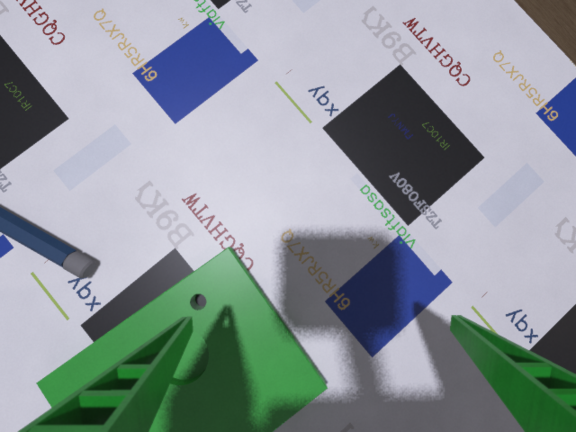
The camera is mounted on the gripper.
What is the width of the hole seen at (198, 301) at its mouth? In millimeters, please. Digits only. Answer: 8
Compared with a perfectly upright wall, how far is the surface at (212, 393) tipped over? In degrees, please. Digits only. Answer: 90
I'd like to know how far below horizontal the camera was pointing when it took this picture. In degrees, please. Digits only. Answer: 83
